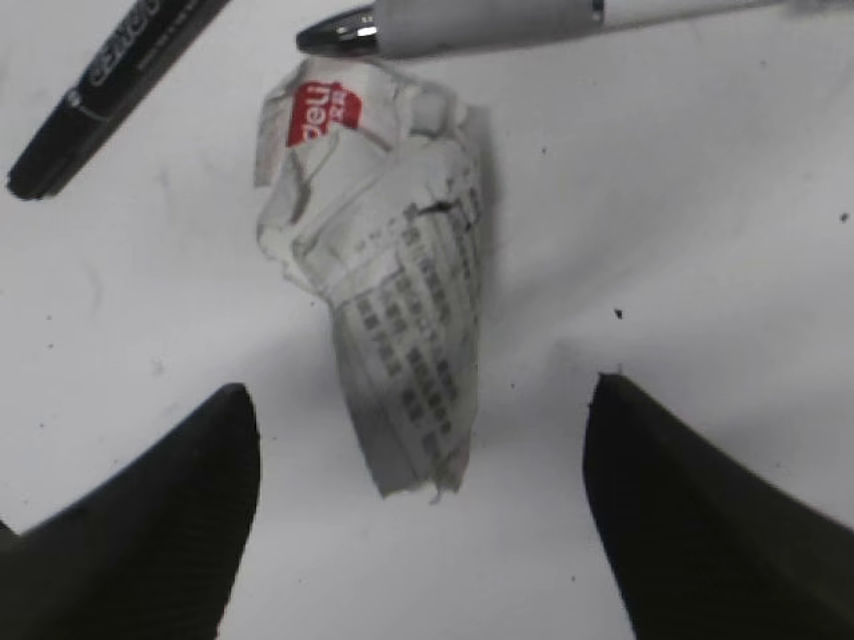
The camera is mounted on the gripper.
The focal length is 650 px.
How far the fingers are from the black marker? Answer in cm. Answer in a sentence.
The black marker is located 9.0 centimetres from the end effector's fingertips.
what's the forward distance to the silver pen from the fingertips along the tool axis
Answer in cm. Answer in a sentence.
Measured along the approach axis, the fingertips are short of the silver pen by 2.7 centimetres.
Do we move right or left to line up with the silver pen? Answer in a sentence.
To bring the tool in line with the silver pen, nudge it right.
